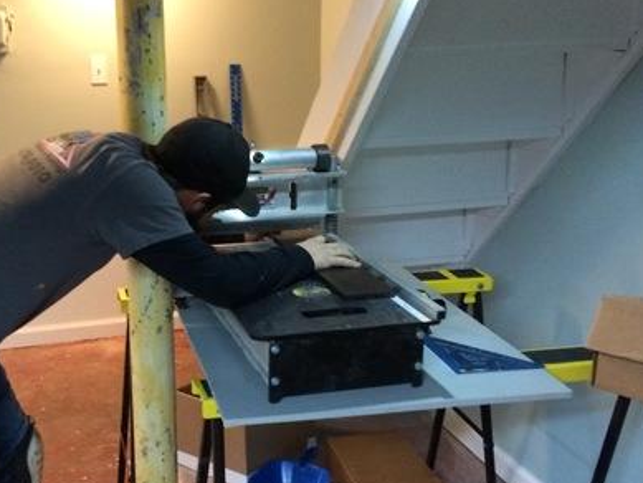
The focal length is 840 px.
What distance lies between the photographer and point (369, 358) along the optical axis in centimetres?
146

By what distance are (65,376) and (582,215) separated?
2141 millimetres

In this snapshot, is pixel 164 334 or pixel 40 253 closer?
pixel 40 253

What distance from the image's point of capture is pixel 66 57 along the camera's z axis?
11.4 feet

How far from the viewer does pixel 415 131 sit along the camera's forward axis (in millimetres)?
2144

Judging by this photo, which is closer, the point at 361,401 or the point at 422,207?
the point at 361,401

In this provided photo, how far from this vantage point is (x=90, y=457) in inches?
109

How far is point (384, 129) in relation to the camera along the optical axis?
2.11 meters

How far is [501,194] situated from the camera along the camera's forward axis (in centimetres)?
243

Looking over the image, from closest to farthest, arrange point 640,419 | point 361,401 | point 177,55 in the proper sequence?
point 361,401 → point 640,419 → point 177,55

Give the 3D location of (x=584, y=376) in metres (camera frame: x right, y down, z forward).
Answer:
(0.51, 0.27, 1.70)

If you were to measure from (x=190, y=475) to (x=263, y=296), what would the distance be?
4.38ft

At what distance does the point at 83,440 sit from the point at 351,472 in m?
0.99

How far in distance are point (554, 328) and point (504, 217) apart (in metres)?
0.35

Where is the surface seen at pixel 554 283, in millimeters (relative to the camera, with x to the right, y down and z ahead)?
(666, 122, 2482)

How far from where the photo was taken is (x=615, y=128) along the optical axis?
2.19 meters

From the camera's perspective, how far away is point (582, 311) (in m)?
2.39

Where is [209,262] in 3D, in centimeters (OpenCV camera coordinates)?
(-20, 4, 148)

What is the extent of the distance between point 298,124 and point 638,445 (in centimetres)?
219

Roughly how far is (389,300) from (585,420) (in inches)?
43.3

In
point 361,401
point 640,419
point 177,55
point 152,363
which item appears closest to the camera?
point 361,401

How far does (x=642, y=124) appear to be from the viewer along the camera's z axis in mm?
2102

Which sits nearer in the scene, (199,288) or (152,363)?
(199,288)
